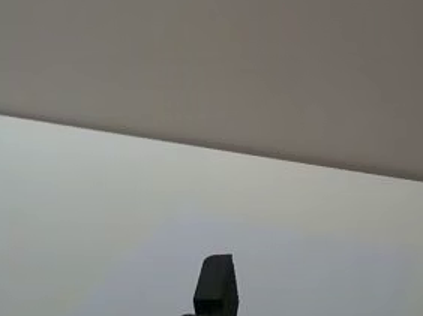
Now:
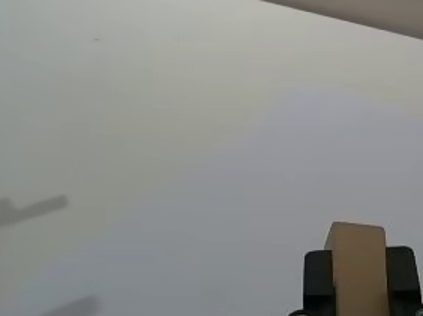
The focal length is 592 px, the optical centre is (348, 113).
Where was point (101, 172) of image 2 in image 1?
[0, 312]
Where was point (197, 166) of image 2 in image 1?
[90, 294]
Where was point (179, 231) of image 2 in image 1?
out of view
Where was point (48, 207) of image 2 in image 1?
out of view
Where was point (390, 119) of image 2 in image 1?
[252, 230]
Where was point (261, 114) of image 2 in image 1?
[141, 240]
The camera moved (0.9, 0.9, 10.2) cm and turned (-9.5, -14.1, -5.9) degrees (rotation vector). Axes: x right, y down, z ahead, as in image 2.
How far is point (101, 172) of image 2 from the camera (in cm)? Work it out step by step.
Same point in image 1: (0, 312)
Lens distortion: too large to triangulate
Estimated depth ≈ 34.9 cm
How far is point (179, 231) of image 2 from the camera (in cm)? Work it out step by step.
Same point in image 1: out of view, so can't triangulate
Estimated depth ≈ 31.2 cm
